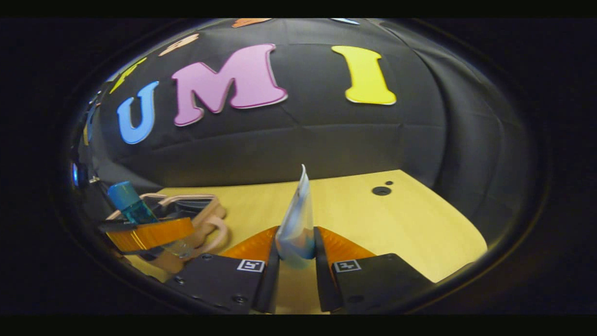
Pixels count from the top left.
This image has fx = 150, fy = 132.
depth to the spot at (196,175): 47.2 cm.
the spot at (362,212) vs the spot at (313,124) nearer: The spot at (362,212).
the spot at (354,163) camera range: 45.7 cm.
